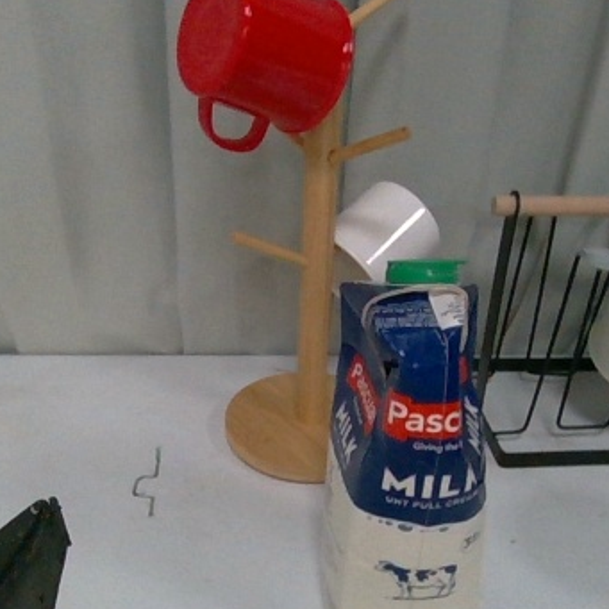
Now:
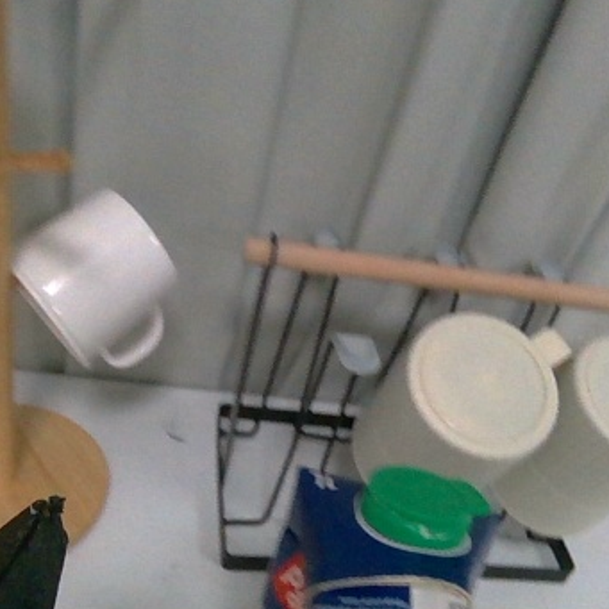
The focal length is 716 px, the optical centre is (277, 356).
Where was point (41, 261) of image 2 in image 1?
[351, 232]
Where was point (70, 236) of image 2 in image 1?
[367, 213]
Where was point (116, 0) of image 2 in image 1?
[386, 42]
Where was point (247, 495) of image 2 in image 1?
[501, 417]
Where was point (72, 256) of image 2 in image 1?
[373, 226]
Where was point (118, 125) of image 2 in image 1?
hidden
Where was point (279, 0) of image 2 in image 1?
[498, 21]
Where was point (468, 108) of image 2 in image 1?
out of view
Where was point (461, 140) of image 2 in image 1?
out of view
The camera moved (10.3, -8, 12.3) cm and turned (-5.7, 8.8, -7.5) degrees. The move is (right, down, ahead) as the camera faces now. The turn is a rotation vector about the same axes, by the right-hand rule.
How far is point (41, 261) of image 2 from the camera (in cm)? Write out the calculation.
Match in image 1: (351, 232)
Lens distortion: small
Without the rotation = (351, 232) rotated by (5.7, -8.8, 7.5) degrees = (262, 162)
Parallax in x = 262 - 41 = 221 px
Pixels from centre = 262 - 277 = -15 px
Depth = (focal length * move right - pixels from centre * move ahead) / parallax = (716 * 10.3 - (-15) * 12.3) / 221 = (7374.8 - (-184.5)) / 221 = 7559.3 / 221 = 34.2 cm
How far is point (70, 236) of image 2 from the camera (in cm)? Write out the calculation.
Match in image 1: (367, 213)
Lens distortion: small
Without the rotation = (367, 213) rotated by (5.7, -8.8, 7.5) degrees = (280, 145)
Parallax in x = 280 - 70 = 210 px
Pixels from centre = 280 - 277 = 3 px
Depth = (focal length * move right - pixels from centre * move ahead) / parallax = (716 * 10.3 - 3 * 12.3) / 210 = (7374.8 - 36.9) / 210 = 7337.9 / 210 = 34.9 cm
